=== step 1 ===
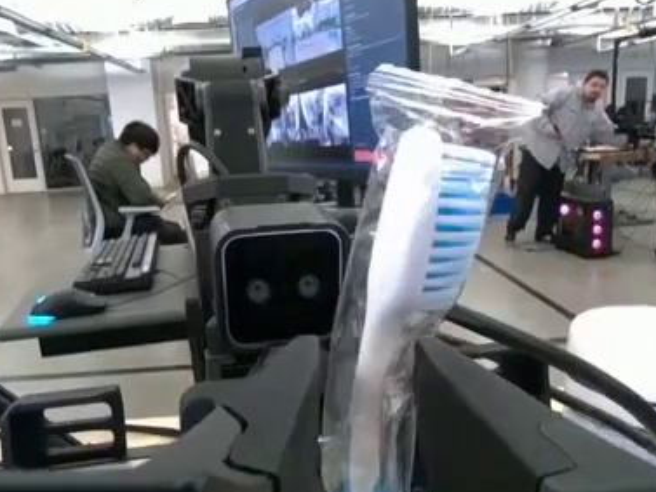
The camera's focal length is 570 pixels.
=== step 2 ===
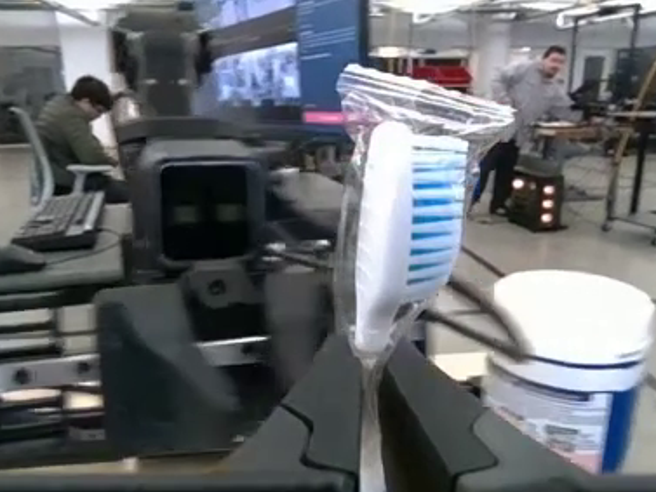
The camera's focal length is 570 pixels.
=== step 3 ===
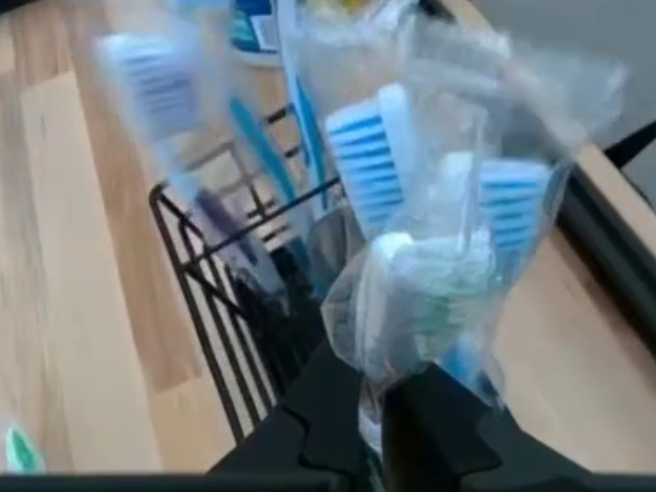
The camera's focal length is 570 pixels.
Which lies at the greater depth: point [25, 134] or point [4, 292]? Point [25, 134].
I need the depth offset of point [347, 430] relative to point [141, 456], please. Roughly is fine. -20 centimetres.
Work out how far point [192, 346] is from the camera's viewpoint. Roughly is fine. 29 centimetres.
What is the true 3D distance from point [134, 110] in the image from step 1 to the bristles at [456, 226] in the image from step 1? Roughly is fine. 541 centimetres.
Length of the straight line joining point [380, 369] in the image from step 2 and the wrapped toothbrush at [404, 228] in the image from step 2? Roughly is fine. 2 centimetres.
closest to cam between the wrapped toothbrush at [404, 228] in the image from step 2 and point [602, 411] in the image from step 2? The wrapped toothbrush at [404, 228] in the image from step 2.
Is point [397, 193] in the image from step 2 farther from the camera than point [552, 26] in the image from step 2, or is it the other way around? Point [552, 26] in the image from step 2.
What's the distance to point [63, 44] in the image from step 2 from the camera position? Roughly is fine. 485 centimetres.
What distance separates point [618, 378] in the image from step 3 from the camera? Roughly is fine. 25 centimetres.
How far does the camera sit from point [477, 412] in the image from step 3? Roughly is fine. 7 centimetres.
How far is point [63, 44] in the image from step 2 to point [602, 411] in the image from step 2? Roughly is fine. 545 centimetres.
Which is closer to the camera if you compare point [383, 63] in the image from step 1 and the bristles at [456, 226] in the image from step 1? The bristles at [456, 226] in the image from step 1.
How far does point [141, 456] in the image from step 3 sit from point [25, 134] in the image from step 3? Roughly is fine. 25 centimetres.
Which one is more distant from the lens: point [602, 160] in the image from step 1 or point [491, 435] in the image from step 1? Point [602, 160] in the image from step 1.
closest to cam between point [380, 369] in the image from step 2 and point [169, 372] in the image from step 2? Point [380, 369] in the image from step 2.
